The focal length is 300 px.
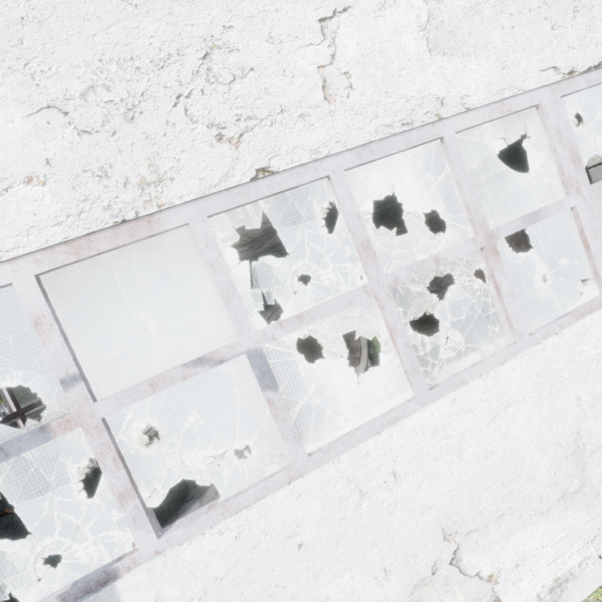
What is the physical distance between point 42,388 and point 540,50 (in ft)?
97.7

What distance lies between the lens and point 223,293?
251 cm

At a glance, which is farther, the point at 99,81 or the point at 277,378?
the point at 277,378

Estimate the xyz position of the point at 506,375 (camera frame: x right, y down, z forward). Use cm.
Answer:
(208, 76, 305)

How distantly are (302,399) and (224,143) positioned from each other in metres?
8.07

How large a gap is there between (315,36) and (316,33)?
30mm

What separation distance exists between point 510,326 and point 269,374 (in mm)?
2562

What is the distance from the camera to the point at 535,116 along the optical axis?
3.35 meters

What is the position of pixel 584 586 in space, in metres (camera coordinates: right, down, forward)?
(3.02, 3.04, 3.20)

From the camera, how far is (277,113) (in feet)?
8.54

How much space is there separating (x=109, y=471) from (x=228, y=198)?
2344 millimetres

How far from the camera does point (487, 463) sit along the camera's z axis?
2979mm

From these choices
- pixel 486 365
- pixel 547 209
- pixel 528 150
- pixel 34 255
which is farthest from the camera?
pixel 528 150

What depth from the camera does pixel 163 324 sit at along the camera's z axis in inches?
318

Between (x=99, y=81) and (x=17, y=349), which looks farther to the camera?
(x=17, y=349)

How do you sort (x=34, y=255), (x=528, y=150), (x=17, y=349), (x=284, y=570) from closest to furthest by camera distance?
(x=34, y=255)
(x=284, y=570)
(x=17, y=349)
(x=528, y=150)

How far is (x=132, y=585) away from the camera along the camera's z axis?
228cm

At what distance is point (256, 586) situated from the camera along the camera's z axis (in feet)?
8.13

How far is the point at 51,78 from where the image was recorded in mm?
2242

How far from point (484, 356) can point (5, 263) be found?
168 inches

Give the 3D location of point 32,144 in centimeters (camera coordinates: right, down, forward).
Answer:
(-197, -115, 221)

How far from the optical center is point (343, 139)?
2.73m

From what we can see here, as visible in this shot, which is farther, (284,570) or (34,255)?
(284,570)
